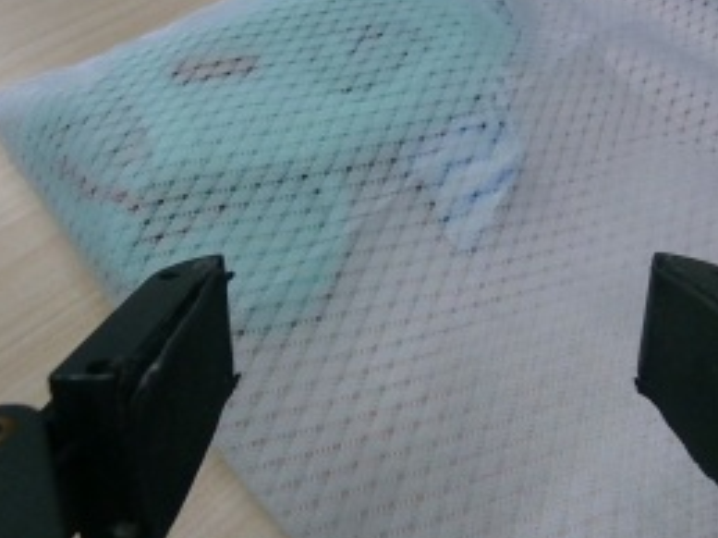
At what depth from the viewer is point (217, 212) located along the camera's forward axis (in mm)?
190

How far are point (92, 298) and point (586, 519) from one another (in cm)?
15.3

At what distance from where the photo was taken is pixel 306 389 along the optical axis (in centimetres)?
16.7

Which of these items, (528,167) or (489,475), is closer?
(489,475)

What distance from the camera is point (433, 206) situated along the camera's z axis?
0.651 ft

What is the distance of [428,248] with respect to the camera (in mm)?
191

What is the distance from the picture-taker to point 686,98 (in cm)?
23.4

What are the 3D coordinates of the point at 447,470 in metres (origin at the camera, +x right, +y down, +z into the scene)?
(0.023, 0.051, 0.153)

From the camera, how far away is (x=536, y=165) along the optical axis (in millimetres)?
213

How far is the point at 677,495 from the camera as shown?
14.8cm

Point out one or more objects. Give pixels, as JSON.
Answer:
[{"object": "mesh", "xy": [666, 165]}]

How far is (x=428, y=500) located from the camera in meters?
0.148

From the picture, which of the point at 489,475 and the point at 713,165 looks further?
the point at 713,165

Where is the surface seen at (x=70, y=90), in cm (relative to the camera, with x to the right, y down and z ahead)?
(-10.3, -6.4, 21.7)

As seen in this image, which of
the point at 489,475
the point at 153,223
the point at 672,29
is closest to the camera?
the point at 489,475

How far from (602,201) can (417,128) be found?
0.070m

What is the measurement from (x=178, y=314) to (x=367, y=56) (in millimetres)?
167

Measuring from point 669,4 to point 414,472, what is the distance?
10.15 inches
